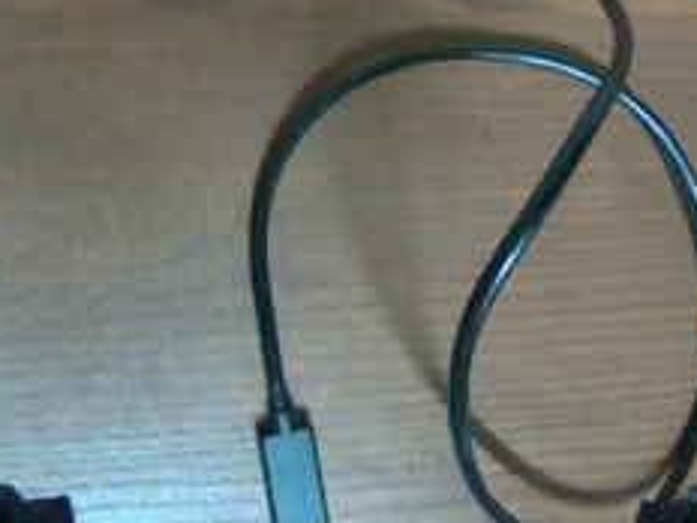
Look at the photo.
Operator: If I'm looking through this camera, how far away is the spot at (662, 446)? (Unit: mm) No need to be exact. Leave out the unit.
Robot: 296
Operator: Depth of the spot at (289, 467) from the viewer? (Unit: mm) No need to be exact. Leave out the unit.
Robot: 260
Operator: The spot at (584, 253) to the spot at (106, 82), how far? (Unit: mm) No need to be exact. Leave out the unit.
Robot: 144
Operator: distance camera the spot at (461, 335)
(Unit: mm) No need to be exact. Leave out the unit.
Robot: 275
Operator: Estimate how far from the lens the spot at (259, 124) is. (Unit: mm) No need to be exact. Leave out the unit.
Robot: 261
